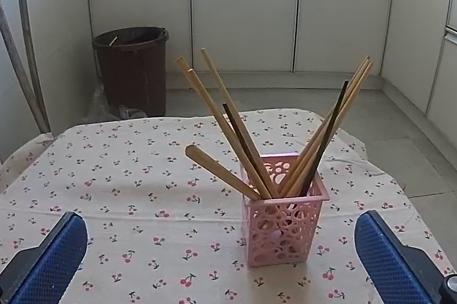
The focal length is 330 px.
Input: How wide is the dark brown waste bin, so I know how far to open the claw? Round it. Spell it out.
Output: Twenty-two centimetres
Input: Which one's further back, the dark brown waste bin or the pink holder?
Output: The dark brown waste bin
